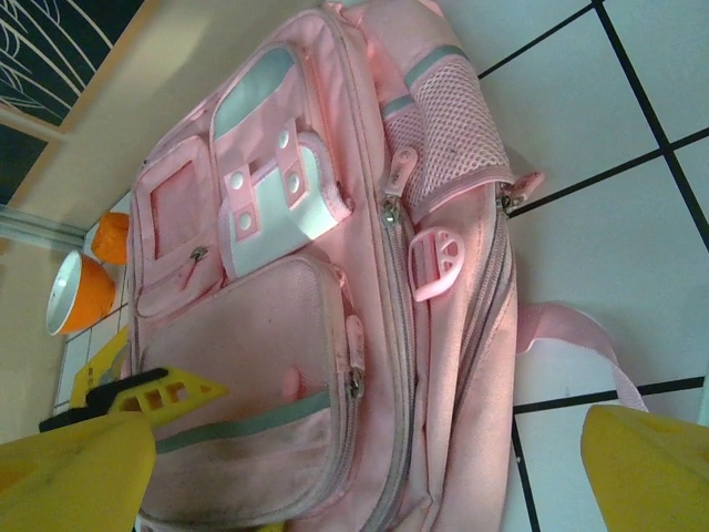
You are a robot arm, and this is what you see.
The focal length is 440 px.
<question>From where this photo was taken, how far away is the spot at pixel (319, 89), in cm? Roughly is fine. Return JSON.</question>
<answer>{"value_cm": 30}</answer>
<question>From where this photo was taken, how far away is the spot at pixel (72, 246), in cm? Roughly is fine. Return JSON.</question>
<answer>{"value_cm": 82}</answer>
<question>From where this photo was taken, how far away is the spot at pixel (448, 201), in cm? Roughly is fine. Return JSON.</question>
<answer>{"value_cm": 22}</answer>
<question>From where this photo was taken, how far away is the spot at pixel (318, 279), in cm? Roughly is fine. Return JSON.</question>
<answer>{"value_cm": 24}</answer>
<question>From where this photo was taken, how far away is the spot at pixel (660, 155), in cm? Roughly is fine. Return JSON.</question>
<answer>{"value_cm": 20}</answer>
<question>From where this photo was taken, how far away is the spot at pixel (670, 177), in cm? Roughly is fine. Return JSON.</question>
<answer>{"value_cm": 19}</answer>
